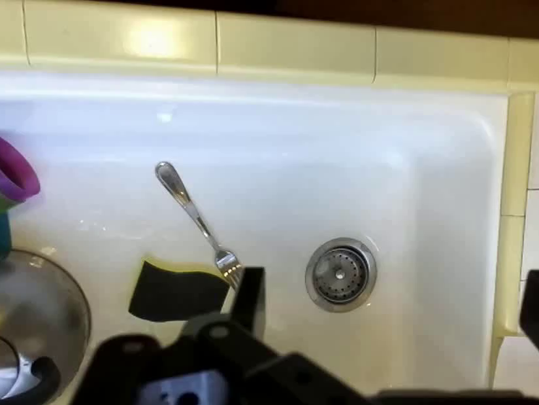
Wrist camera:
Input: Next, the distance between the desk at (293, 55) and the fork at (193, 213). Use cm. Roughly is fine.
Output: Close to 26 cm.
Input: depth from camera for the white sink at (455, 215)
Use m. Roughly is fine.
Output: About 0.64 m.
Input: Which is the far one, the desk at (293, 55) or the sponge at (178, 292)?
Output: Looks like the sponge.
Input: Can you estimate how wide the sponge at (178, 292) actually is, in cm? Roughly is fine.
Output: I'd estimate 7 cm.
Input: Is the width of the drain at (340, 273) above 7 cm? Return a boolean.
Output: true
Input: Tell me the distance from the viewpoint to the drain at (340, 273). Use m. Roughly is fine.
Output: Roughly 0.71 m.
